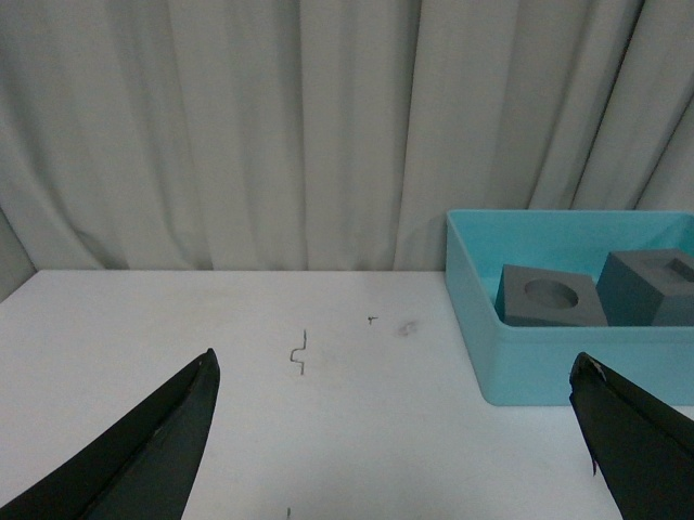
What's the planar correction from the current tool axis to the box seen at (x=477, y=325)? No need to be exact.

Right: 5 inches; down: 8 inches.

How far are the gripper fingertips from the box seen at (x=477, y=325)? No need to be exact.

About 14 inches.

